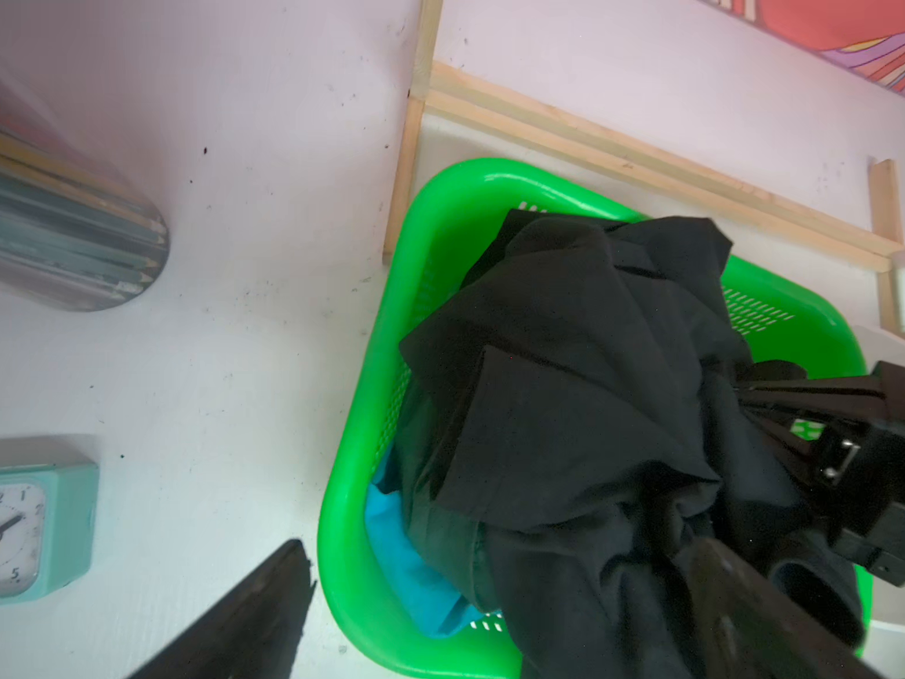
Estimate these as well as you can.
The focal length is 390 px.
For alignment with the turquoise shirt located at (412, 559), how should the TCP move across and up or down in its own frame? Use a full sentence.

It's 4.1 cm left and 8.9 cm down in the gripper's frame.

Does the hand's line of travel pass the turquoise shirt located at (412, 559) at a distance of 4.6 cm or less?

no

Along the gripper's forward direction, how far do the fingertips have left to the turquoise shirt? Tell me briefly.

About 6.4 cm.

